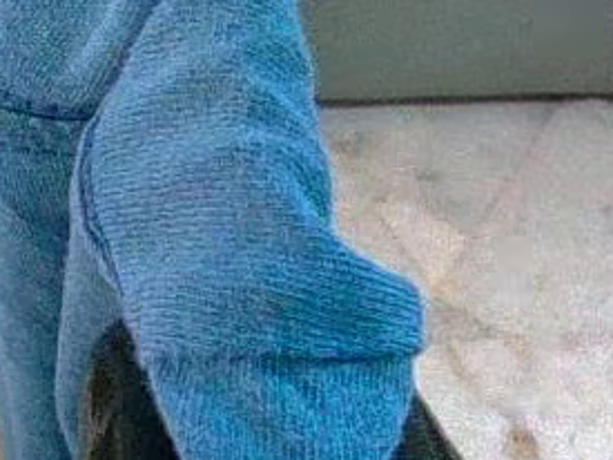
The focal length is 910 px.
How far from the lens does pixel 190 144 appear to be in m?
0.076

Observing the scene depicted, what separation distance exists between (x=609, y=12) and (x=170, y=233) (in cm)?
112.4

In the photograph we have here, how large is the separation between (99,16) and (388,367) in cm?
6.1

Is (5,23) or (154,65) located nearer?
(154,65)

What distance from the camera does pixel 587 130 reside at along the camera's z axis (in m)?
1.233

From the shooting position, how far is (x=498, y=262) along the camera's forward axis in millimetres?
1065

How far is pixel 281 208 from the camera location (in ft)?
0.225

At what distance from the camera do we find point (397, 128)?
1201 millimetres

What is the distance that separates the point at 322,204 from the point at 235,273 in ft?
0.040

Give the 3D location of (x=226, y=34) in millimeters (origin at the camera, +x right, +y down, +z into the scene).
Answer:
(-8, -18, 84)

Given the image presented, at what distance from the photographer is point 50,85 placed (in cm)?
11.1

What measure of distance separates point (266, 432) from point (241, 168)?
0.022 meters

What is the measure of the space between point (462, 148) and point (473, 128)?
0.043m

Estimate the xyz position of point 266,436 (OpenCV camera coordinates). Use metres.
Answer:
(-0.003, 0.014, 0.060)

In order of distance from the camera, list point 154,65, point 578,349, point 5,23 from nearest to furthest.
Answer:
point 154,65
point 5,23
point 578,349

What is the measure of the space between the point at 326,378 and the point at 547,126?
47.87 inches

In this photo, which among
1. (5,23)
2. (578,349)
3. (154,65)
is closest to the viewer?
(154,65)

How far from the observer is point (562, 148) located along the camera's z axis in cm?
120.5

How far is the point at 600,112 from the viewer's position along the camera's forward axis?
1.258 m

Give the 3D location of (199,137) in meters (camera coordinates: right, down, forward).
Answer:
(-0.009, -0.008, 0.076)

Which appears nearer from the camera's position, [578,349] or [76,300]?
[76,300]

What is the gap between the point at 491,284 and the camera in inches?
41.07
